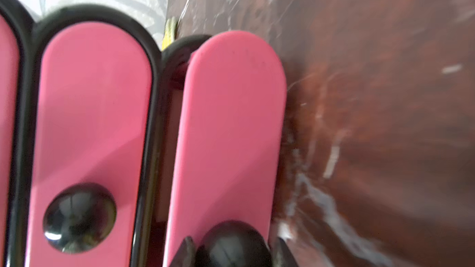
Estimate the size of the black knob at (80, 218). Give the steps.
Actual size ≈ 2.8 cm
Opposite edges: (57, 195), (102, 240)
Apparent size = √((102 − 57)² + (240 − 195)²) = 64 px
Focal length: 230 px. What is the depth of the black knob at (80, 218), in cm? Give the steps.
Depth = focal length × actual size ÷ apparent size = 230 × 2.8 ÷ 64 = 10.1 cm
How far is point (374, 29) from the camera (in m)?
0.09
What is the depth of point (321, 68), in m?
0.11
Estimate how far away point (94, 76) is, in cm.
11.6
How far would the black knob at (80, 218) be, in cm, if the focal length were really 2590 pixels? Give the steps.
Depth = focal length × actual size ÷ apparent size = 2590 × 2.8 ÷ 64 = 113.3 cm
